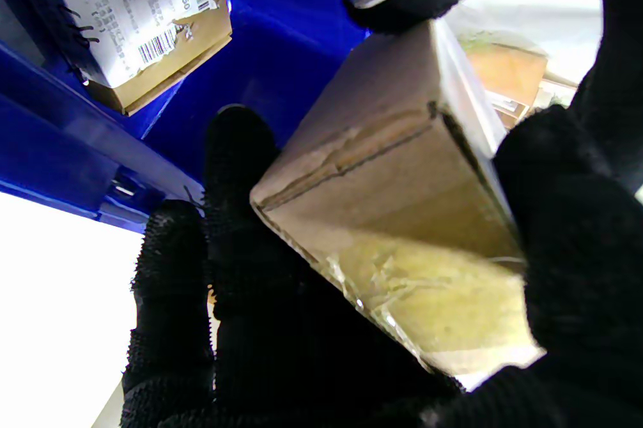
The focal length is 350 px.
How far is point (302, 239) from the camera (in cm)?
8.4
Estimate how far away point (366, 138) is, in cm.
6.7
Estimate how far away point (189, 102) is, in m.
0.283
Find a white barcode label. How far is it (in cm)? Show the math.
Position in the image: (160, 45)
Edge pixels: (141, 58), (175, 36)
Size in pixels = √((175 - 141)² + (58 - 36)²) = 40 px
Actual size ≈ 2.6 cm
Distance = focal length · actual size / size in pixels = 350 · 2.6 / 40 = 22.8 cm
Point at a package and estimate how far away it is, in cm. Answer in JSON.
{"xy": [376, 195], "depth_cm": 7.2}
